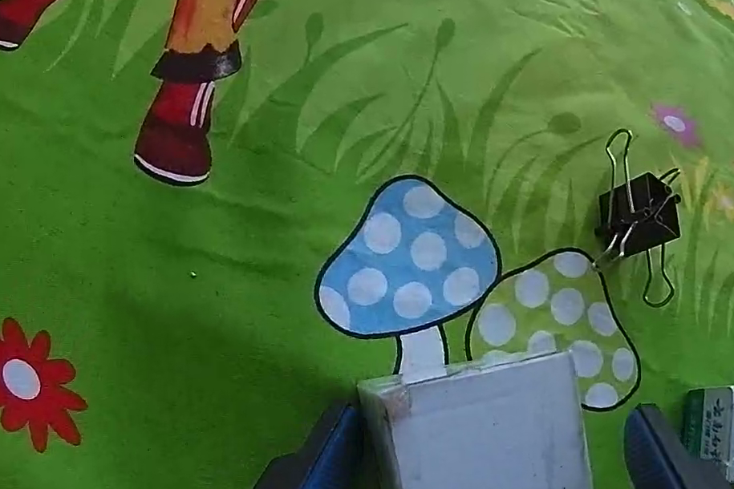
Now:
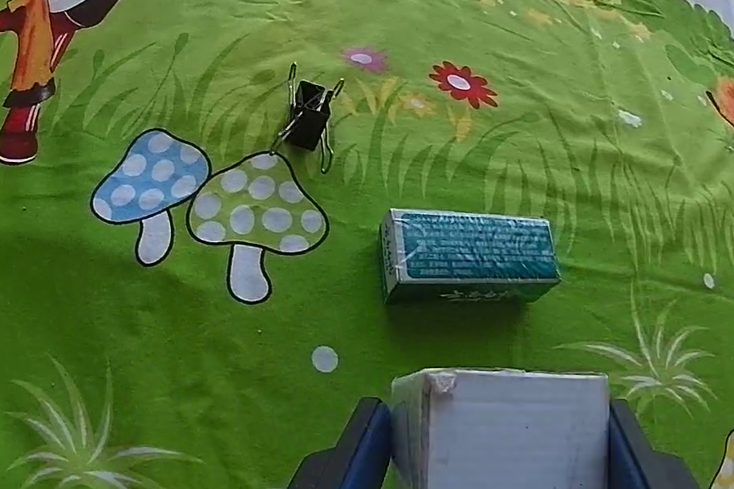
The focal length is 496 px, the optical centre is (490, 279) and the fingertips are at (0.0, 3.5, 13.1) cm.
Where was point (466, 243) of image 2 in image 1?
out of view
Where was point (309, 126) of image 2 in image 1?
[645, 235]
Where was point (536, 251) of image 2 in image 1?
out of view
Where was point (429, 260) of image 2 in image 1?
out of view
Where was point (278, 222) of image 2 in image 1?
[586, 362]
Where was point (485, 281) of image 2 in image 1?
out of view
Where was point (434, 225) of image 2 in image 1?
out of view
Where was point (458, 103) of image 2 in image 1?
out of view
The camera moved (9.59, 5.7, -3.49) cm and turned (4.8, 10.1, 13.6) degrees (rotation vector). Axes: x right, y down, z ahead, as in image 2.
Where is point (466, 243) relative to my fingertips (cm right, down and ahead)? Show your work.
Match in image 1: out of view, so can't triangulate
Depth ≈ 19.0 cm
Right of the camera = (x − centre x) × depth ÷ focal length = (466 − 490) × 19.0 ÷ 496 = -0.9 cm
Down from the camera = (y − centre y) × depth ÷ focal length = (243 − 279) × 19.0 ÷ 496 = -1.4 cm
Offset = (right, down, depth) − fingertips = (-0.9, -1.4, 19.0) − (0.0, 3.5, 13.1) = (-0.9, -4.9, 5.9) cm
Between the fingers? no
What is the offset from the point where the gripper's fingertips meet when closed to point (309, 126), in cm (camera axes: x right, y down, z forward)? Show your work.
Match in image 1: (645, 235)
Lens distortion: too large to triangulate
Depth ≈ 19.5 cm
Right of the camera ≈ -7.8 cm
Down from the camera ≈ -6.6 cm
Offset = (right, down, depth) − fingertips = (-7.8, -6.6, 19.5) − (0.0, 3.5, 13.1) = (-7.8, -10.1, 6.4) cm
Between the fingers? no
